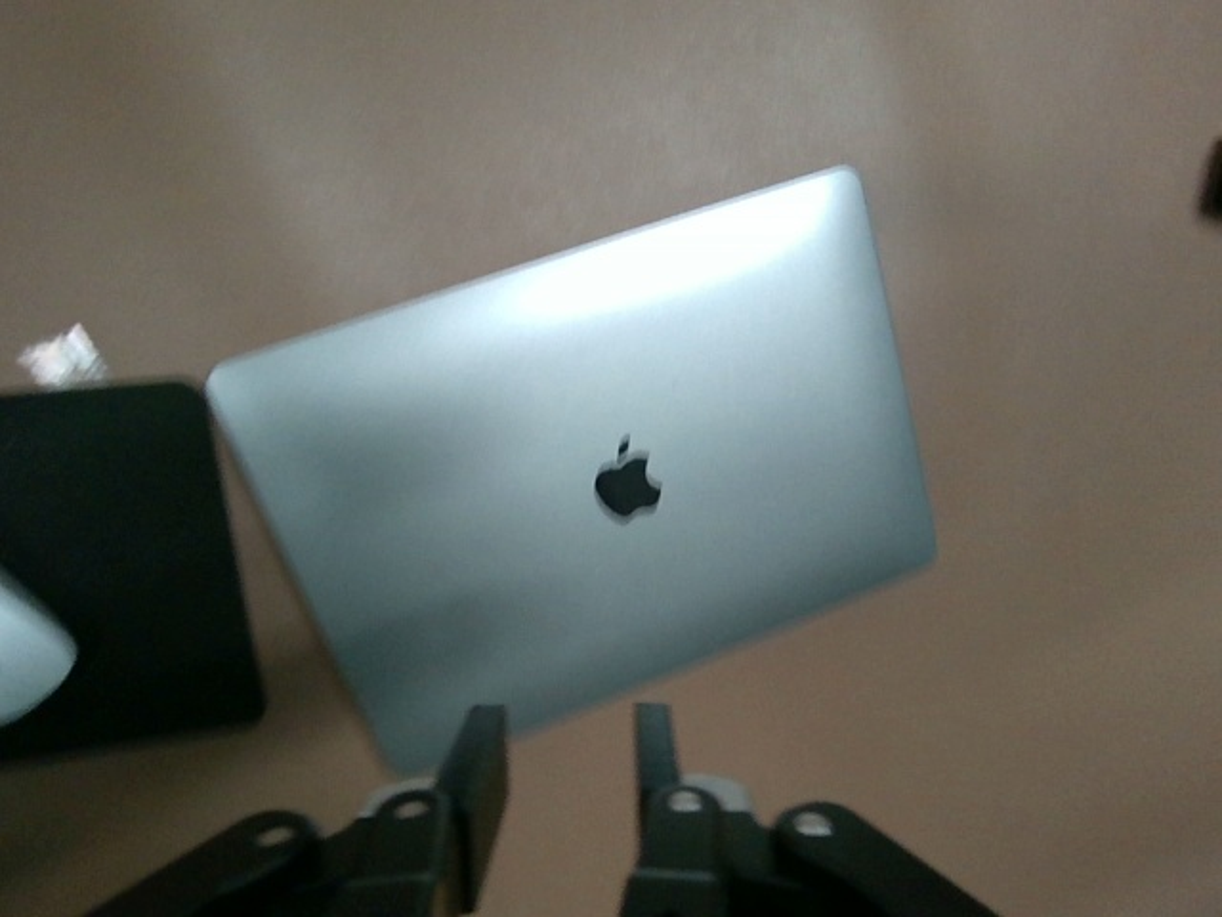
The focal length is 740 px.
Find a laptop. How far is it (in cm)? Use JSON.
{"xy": [575, 469], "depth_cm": 34.4}
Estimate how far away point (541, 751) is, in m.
0.38
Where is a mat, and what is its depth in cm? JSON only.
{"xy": [115, 554], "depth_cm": 31.2}
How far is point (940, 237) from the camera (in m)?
0.37
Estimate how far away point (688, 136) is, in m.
0.33
